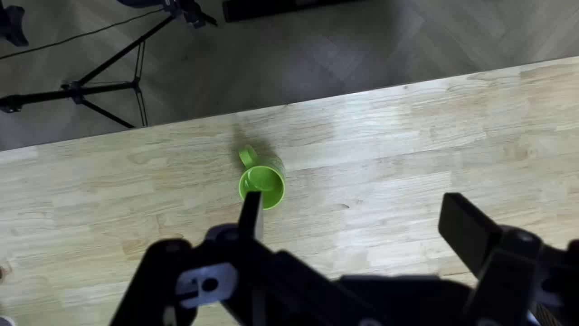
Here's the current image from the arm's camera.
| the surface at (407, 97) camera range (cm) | 65 |
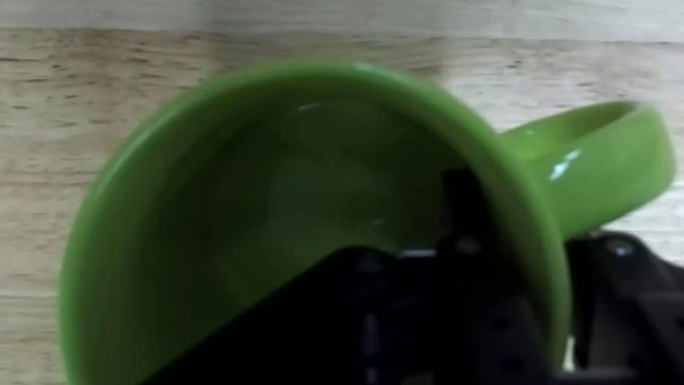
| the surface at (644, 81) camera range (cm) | 25 |
